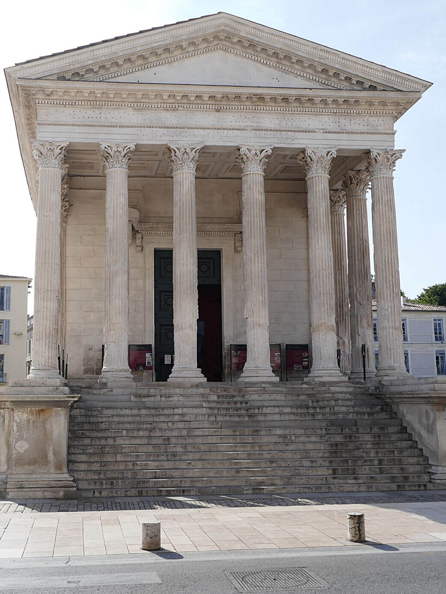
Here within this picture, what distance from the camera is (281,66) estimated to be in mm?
24715

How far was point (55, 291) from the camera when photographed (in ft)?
73.0

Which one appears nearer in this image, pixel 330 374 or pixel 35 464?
pixel 35 464

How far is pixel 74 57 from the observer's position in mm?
23138

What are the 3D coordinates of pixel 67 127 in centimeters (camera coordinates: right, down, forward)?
(-509, -555, 2341)

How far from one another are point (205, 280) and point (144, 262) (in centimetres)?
263

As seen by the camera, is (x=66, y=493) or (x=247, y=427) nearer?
(x=66, y=493)

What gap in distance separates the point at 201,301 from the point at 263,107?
899 centimetres

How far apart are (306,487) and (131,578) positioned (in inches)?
334

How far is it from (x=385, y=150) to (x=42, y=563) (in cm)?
1887

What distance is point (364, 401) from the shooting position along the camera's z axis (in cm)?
2225

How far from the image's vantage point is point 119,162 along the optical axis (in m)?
23.6

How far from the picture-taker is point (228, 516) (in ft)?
46.7

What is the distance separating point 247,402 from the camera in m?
21.7

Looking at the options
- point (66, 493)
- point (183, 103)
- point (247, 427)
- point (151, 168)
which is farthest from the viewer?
point (151, 168)

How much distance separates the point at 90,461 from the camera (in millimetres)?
18154

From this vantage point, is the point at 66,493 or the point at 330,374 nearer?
the point at 66,493

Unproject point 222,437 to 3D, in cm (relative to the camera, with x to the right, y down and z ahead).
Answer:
(-2, 377, 1944)

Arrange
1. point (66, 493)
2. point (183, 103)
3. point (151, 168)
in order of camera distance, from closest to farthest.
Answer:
point (66, 493) < point (183, 103) < point (151, 168)

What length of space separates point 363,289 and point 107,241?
32.0 feet

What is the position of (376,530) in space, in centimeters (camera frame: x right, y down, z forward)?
(271, 413, 1283)

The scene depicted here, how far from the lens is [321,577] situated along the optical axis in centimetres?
960

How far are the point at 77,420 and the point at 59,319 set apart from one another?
5.65 meters
